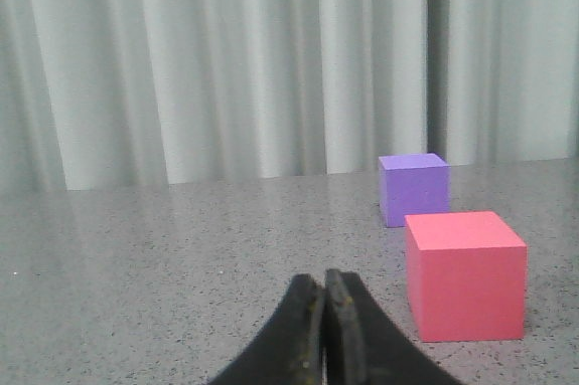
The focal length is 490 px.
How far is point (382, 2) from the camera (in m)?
0.67
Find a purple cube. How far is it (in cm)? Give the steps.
Pixel: (415, 180)
Edges: (381, 191), (448, 188)
Size in the image = √((448 - 381)² + (191 - 188)²) = 67 px
Real size ≈ 6.5 cm
Distance from the camera = focal length · real size / size in the image = 490 · 6.5 / 67 = 47.5 cm
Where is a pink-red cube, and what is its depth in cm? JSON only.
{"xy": [466, 256], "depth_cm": 28.0}
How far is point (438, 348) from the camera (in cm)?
29.1
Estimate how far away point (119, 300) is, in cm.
37.6
